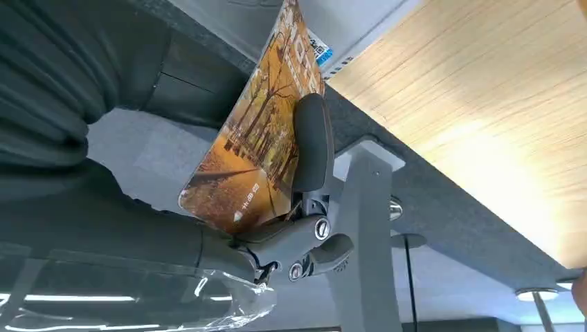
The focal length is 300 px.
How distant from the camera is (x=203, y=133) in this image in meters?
1.388

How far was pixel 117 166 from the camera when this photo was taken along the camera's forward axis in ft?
5.419

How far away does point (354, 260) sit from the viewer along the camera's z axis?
1158 mm
